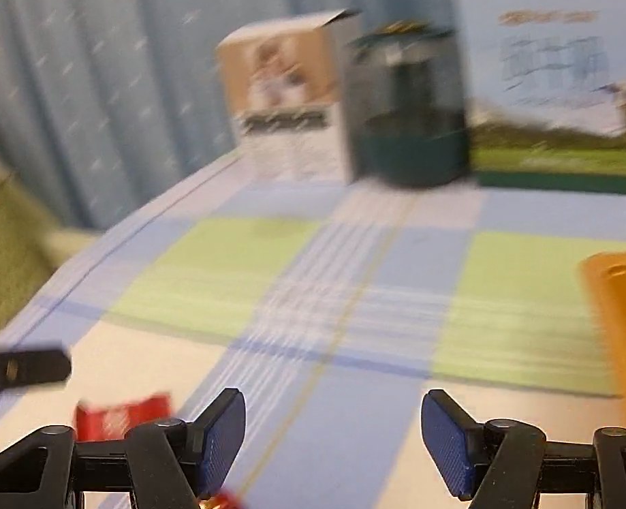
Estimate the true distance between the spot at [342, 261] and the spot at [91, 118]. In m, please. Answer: 0.897 m
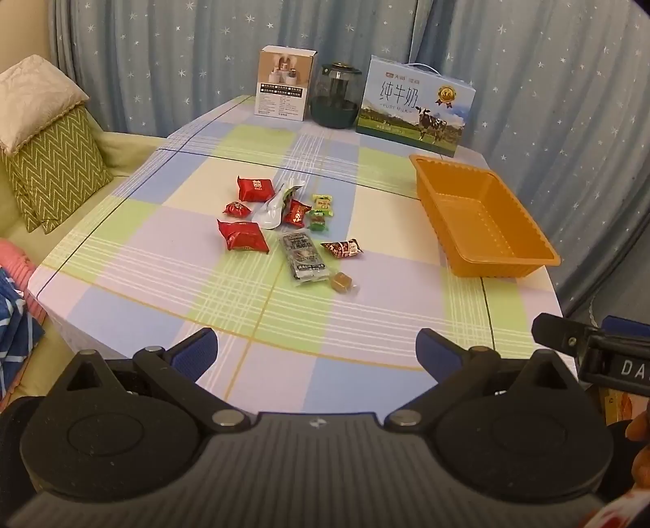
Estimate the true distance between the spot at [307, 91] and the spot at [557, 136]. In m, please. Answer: 0.925 m
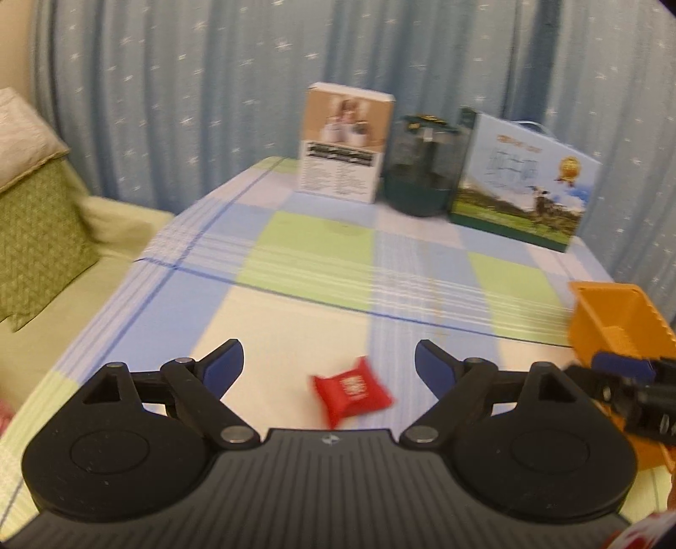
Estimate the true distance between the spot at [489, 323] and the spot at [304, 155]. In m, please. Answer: 0.385 m
